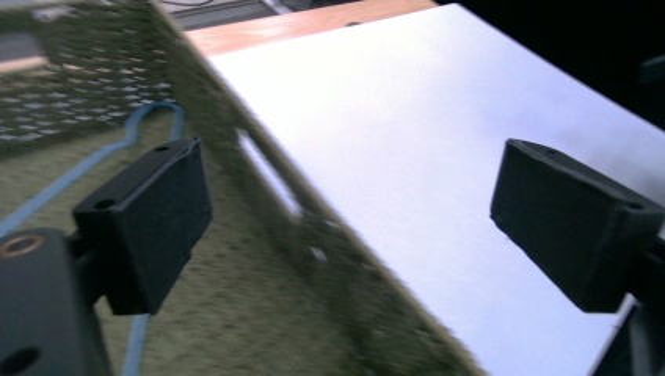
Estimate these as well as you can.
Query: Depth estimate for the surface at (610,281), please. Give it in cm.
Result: About 6.7 centimetres
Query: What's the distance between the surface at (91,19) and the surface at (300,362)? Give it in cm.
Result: About 30.6 centimetres
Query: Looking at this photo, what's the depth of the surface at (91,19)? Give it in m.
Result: About 0.266 metres
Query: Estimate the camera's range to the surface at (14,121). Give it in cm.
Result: About 28.0 centimetres
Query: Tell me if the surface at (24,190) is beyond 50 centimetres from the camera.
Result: No
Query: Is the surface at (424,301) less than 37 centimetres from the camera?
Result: Yes
